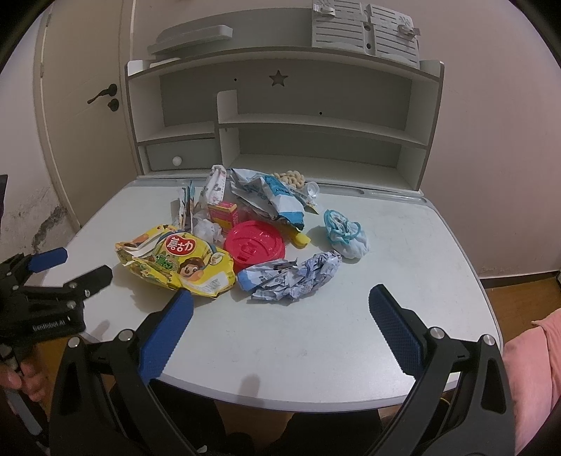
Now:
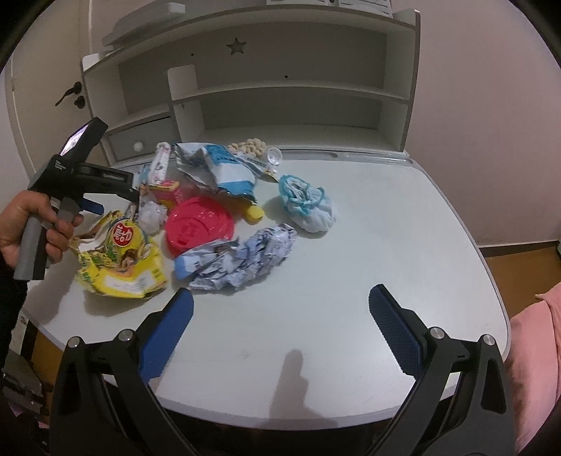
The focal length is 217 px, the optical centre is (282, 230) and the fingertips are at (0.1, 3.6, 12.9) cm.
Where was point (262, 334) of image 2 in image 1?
[315, 337]
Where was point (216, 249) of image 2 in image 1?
[275, 267]
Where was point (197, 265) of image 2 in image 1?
[262, 279]
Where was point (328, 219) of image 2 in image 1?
[363, 249]
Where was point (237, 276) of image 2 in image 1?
[296, 290]
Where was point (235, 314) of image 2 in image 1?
[293, 320]
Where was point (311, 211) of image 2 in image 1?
[350, 241]
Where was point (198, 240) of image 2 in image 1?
[258, 258]
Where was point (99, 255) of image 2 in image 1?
[149, 262]
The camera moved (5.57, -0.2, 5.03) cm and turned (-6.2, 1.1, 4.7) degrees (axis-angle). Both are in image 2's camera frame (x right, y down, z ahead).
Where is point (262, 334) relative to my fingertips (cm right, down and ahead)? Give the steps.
Same point in image 1: (315, 337)
Lens distortion: too large to triangulate
Depth by eye ≈ 16.7 cm
Right of the camera ≈ -1.7 cm
Down from the camera ≈ 8.8 cm
Offset = (right, down, depth) − fingertips = (-1.7, 8.8, 16.7) − (0.1, 3.6, 12.9) = (-1.8, 5.2, 3.8) cm
Between the fingers? no
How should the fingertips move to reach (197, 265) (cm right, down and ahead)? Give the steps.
Same point in image 1: (262, 279)
Lens distortion: too large to triangulate
Depth by eye ≈ 19.0 cm
Right of the camera ≈ -8.0 cm
Down from the camera ≈ 3.3 cm
Offset = (right, down, depth) − fingertips = (-8.0, 3.3, 19.0) − (0.1, 3.6, 12.9) = (-8.1, -0.3, 6.1) cm
Between the fingers? no
